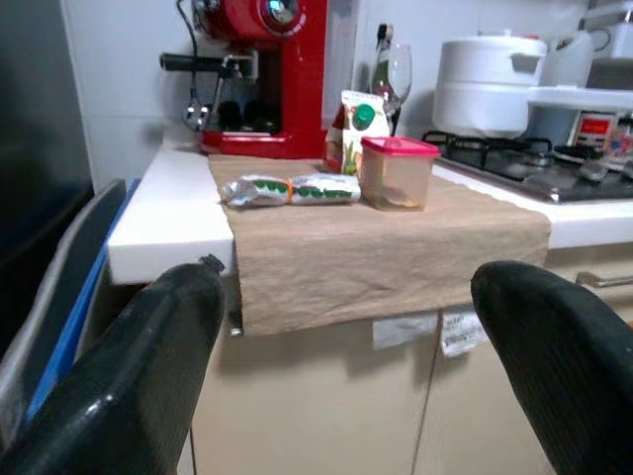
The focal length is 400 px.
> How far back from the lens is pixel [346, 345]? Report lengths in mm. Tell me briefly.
The depth of pixel [346, 345] is 448 mm.
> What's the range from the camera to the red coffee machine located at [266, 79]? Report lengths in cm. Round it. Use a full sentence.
From where the picture was taken, the red coffee machine located at [266, 79] is about 73 cm away.
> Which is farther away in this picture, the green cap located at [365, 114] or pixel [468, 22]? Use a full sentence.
Between the green cap located at [365, 114] and pixel [468, 22], the greater distance from the camera belongs to pixel [468, 22].
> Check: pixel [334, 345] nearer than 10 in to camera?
No.
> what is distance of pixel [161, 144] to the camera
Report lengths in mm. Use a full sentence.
Relative to the camera, pixel [161, 144] sits at a depth of 748 mm.
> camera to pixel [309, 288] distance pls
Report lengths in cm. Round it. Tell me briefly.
Looking through the camera, pixel [309, 288] is about 37 cm away.
